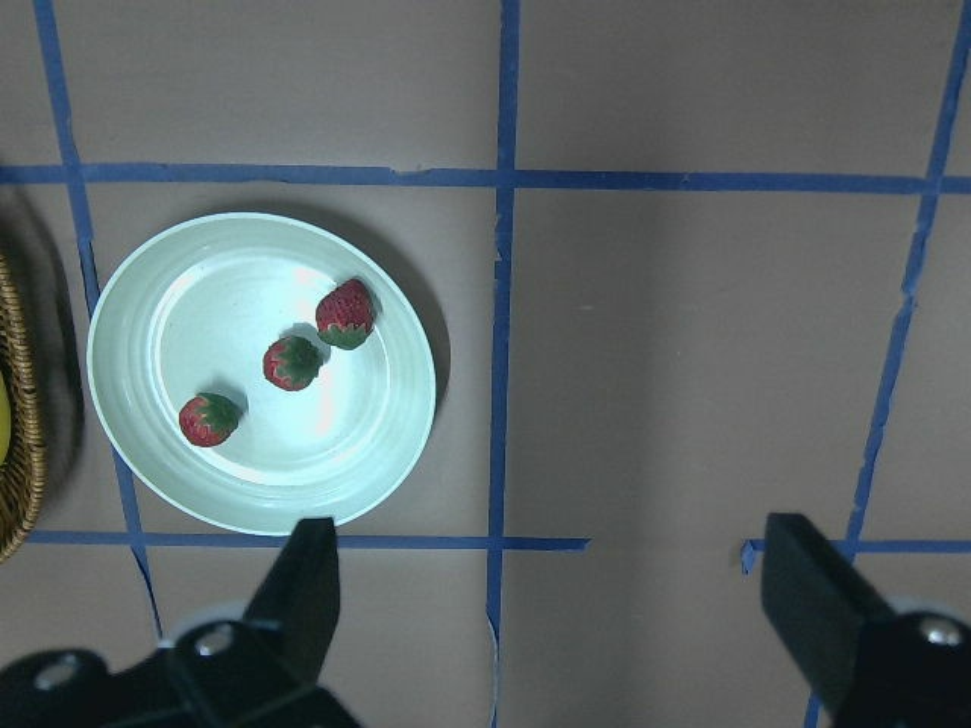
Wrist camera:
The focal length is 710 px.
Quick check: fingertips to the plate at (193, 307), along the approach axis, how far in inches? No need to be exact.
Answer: 10
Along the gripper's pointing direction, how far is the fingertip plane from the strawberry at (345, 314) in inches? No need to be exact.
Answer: 9
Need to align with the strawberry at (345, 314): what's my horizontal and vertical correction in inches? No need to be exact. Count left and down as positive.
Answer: (4, -1)
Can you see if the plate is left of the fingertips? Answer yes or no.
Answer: yes
